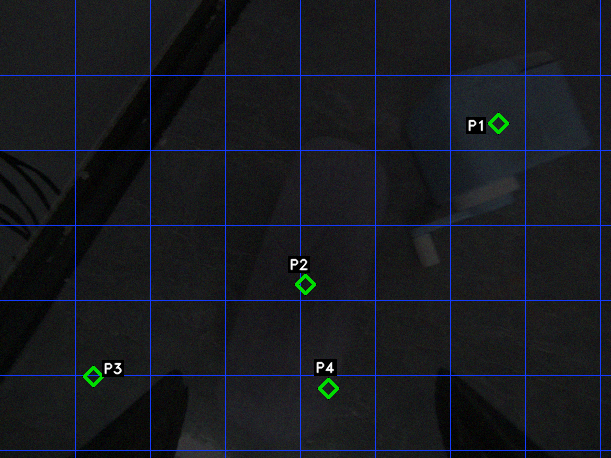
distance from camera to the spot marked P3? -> It's about 157 millimetres away.
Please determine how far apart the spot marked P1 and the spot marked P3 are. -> That's roughly 265 millimetres.
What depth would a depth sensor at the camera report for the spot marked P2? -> Close to 140 millimetres.
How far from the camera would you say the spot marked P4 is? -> It's about 138 millimetres away.
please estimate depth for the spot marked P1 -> The depth is 144 millimetres.
